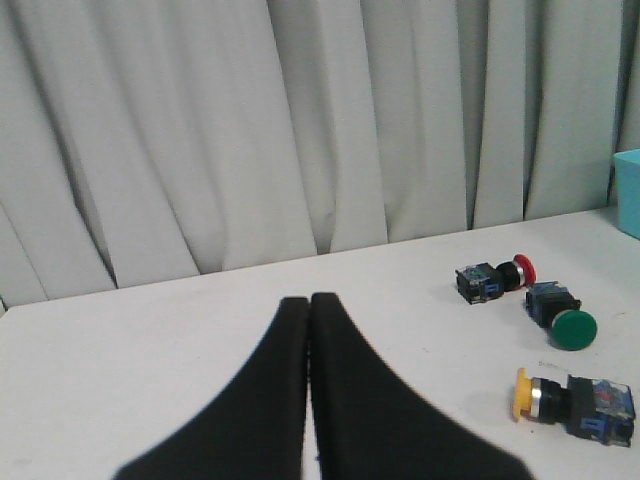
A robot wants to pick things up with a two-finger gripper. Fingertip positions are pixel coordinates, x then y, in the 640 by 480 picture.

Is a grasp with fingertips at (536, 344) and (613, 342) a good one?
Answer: Yes

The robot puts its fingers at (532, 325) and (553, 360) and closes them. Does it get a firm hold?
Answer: No

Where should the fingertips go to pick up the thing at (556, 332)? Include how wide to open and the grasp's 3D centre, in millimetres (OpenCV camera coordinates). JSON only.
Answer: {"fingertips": [[531, 342], [614, 338]], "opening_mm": 70, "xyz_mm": [223, 109, 438]}

